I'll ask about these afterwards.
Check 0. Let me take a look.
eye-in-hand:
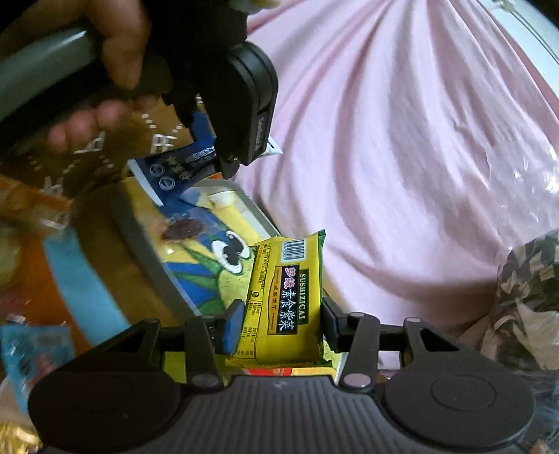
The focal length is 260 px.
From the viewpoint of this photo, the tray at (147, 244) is 8 inches away.
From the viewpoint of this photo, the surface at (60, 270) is 6 inches away.
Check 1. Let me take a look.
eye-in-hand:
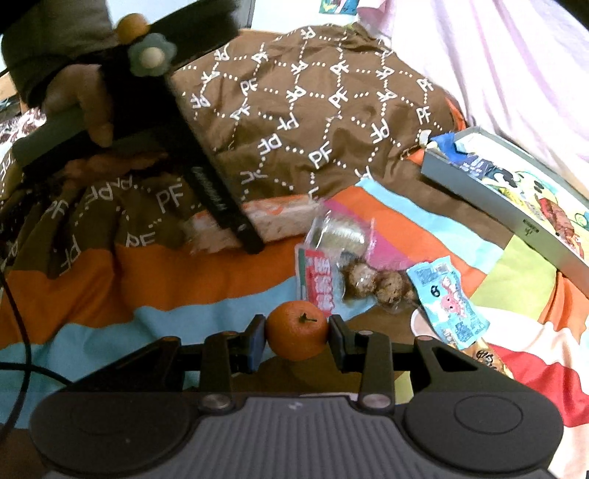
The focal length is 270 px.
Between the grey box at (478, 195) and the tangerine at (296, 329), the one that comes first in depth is the tangerine.
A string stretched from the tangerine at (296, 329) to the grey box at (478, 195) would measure 11 inches.
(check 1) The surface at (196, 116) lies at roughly 12 inches from the camera.
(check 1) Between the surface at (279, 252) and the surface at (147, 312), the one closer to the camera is the surface at (147, 312).
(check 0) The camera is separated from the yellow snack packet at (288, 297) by 6 inches.
